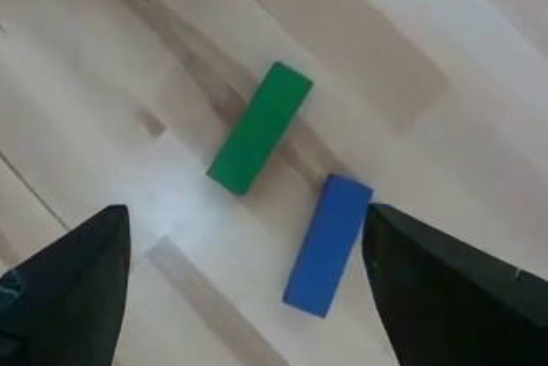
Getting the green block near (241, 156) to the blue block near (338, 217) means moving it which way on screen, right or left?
right
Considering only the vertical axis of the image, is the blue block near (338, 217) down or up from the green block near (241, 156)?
down
